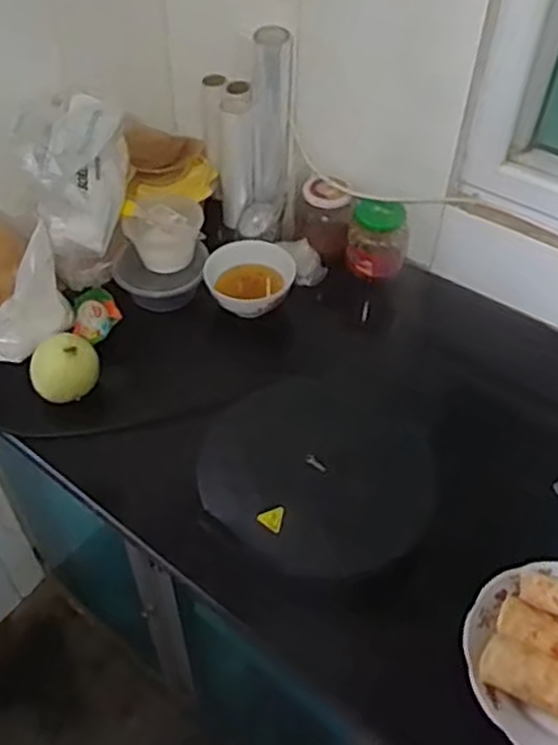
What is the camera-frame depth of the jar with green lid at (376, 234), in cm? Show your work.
Edges: (376, 200), (376, 280)
Physical size across the line of sight: about 11.5 cm
Size in the image = 280 - 200 = 80 px
Focal length: about 750 px
Depth = focal length * physical size / size in the image = 750 * 11.5 / 80 = 107.8 cm
